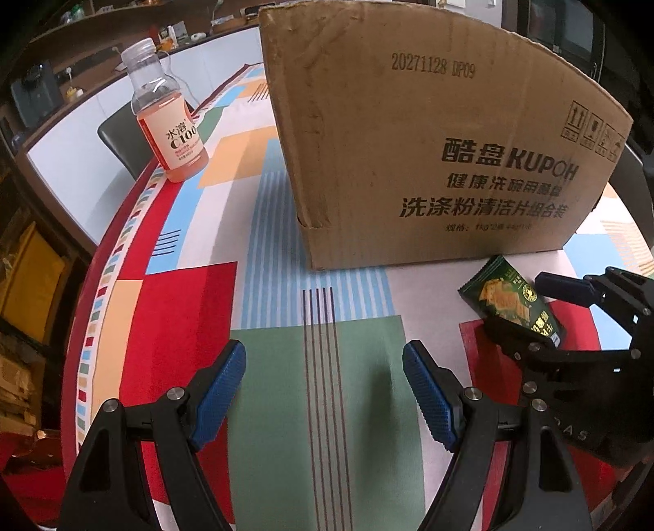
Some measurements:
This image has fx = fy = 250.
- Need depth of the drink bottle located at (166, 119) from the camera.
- 0.193 m
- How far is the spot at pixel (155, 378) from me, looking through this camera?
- 0.139 m
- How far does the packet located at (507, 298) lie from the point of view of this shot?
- 0.135 m
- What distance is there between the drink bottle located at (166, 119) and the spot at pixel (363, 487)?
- 0.359 m
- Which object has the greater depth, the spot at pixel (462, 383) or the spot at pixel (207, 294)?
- the spot at pixel (207, 294)
